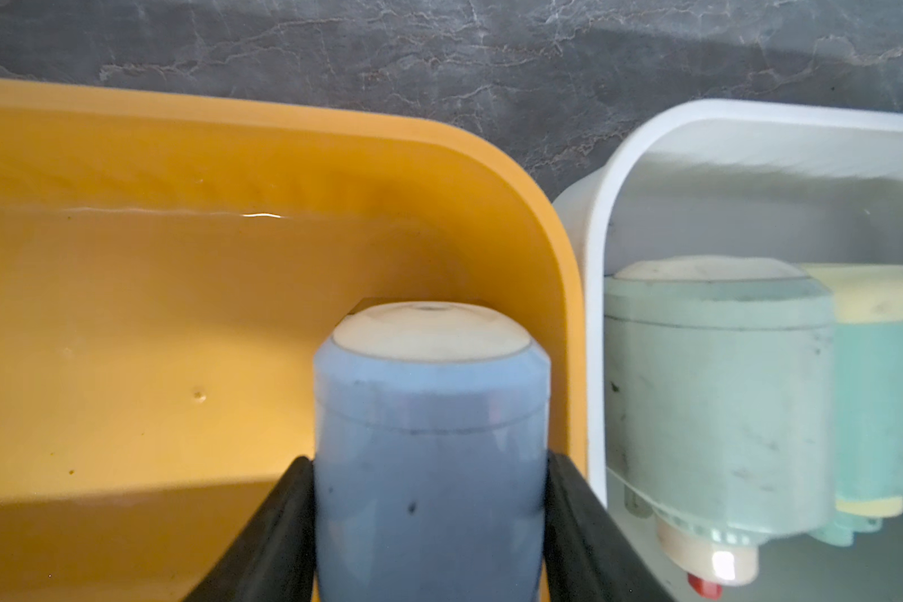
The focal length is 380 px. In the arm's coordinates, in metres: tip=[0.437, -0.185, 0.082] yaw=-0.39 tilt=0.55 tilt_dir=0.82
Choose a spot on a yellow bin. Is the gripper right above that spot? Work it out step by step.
Yellow bin: at (132, 248)
Where the gripper would land: (424, 481)
Offset right in the picture ≈ -0.096 m
Offset up in the picture ≈ 0.060 m
Picture right, in the arm's axes = (cos(yaw), sin(yaw)) = (cos(-0.39), sin(-0.39)) = (0.925, -0.380)
Picture up, in the arm's axes = (-sin(yaw), cos(yaw)) = (0.380, 0.925)
Move = offset right · picture right + offset up · picture up = -0.096 · (0.925, -0.380) + 0.060 · (0.380, 0.925) = (-0.066, 0.092) m
Target = tip + move = (0.437, -0.185) + (-0.066, 0.092) = (0.371, -0.093) m
Length of the move = √((-0.066)² + 0.092²) = 0.113 m
Lined up (within 0.02 m)? 0.113 ≥ 0.02, so no
